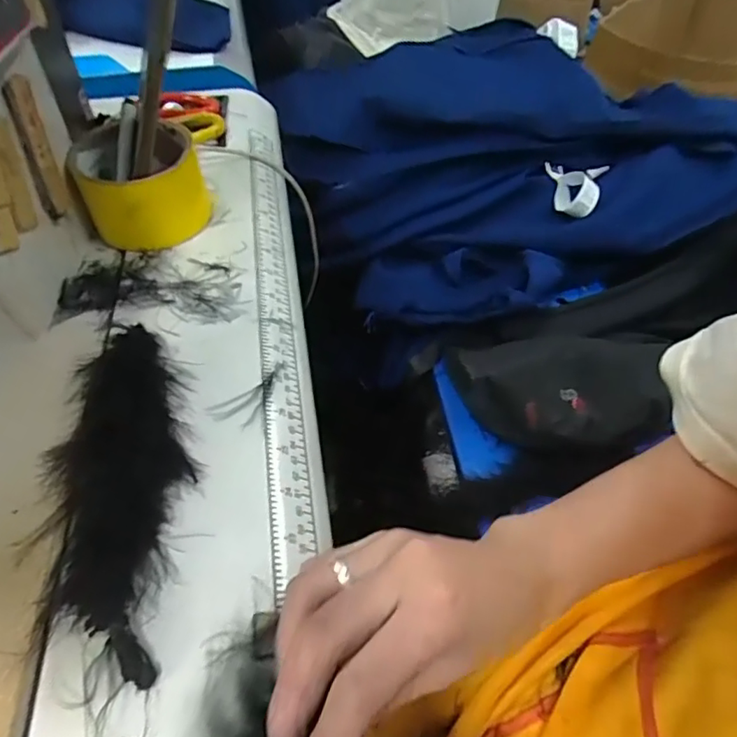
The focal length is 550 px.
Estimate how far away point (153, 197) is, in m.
0.380
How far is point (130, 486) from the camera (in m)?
0.259
